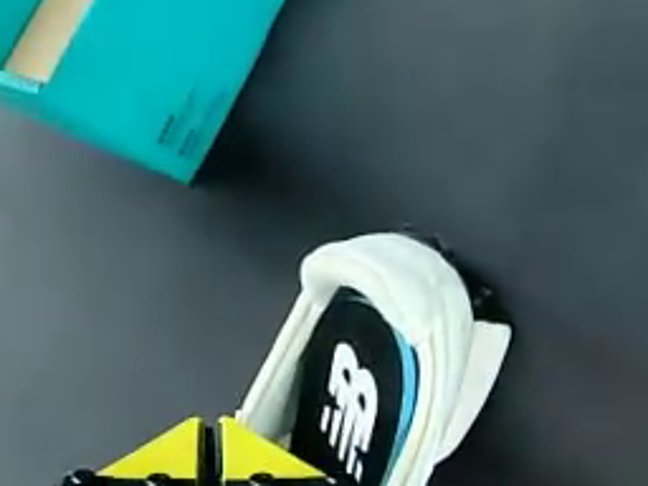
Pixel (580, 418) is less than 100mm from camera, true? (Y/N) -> N.
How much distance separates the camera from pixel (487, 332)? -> 249mm.
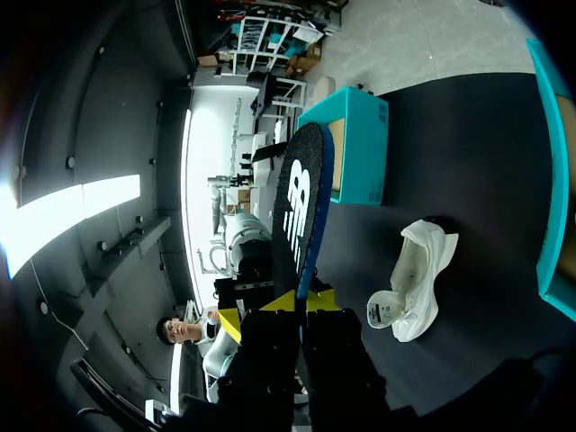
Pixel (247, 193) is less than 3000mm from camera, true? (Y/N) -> N.
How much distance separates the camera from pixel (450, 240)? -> 273mm.
